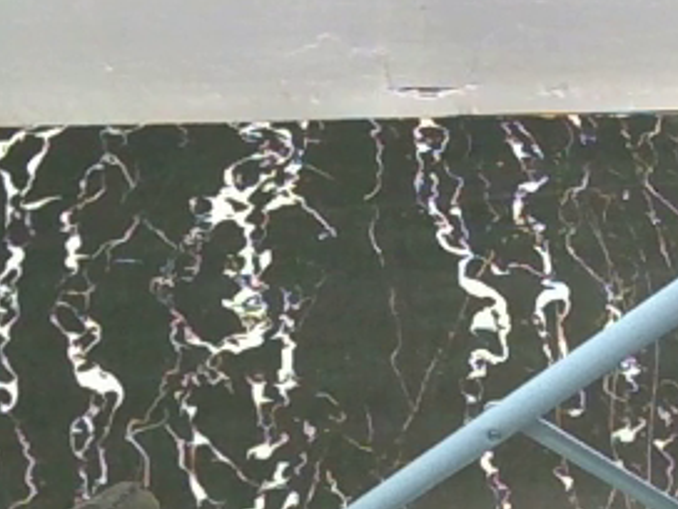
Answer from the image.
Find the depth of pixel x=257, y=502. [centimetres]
About 52.9 centimeters

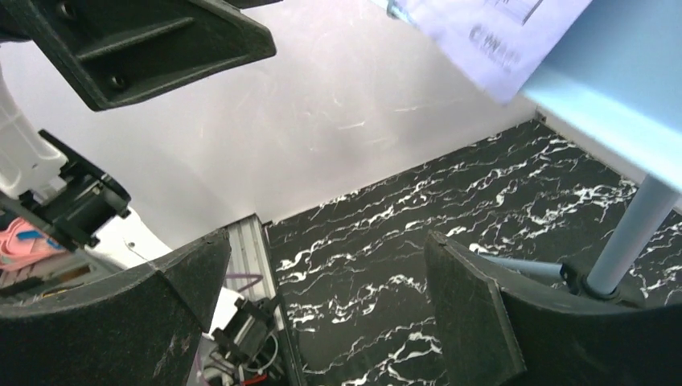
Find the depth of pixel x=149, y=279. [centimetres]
About 9.0 centimeters

